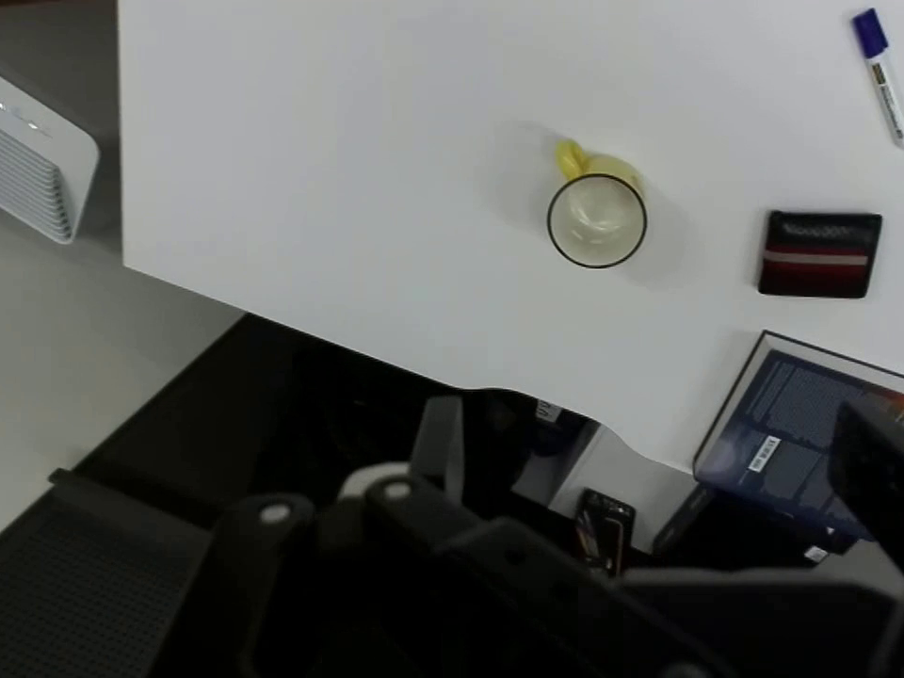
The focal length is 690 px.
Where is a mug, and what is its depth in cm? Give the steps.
Location: (595, 210)
Edges: (590, 268), (606, 156)
Size in the image = √((606 - 590)² + (268 - 156)²) = 113 px
Physical size ≈ 11.4 cm
Distance = focal length · physical size / size in the image = 690 · 11.4 / 113 = 69.6 cm
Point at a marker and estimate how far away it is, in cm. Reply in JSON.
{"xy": [871, 36], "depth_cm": 60.8}
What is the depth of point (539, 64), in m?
0.684
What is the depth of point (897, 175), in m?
0.672
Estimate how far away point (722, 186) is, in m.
0.710
